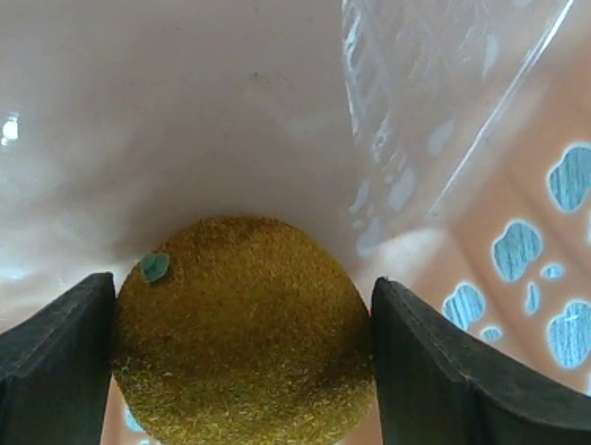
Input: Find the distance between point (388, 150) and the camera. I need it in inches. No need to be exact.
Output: Approx. 6in.
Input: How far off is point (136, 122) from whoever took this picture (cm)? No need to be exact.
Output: Approx. 13cm.
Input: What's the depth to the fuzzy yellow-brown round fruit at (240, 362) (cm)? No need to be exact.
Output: Approx. 12cm.
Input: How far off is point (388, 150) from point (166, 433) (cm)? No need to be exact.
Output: Approx. 8cm.
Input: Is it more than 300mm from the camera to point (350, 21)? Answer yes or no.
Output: No.
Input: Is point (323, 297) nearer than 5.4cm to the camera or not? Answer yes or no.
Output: No.
